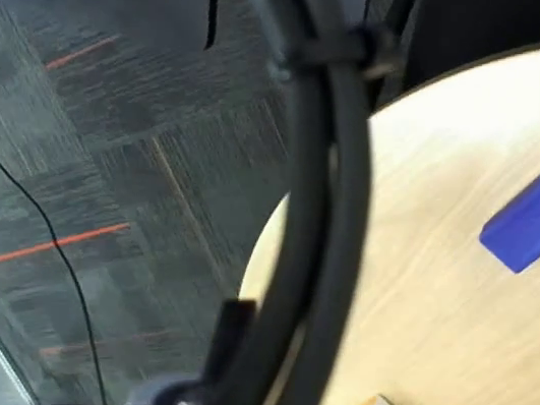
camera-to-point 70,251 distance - 2.07 metres.
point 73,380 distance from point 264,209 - 0.99 metres.
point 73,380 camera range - 2.32 metres.
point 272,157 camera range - 1.66 metres.
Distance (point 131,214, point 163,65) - 0.42 metres.
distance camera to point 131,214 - 1.91 metres.
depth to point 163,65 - 1.67 metres.
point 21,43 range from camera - 1.81 metres.
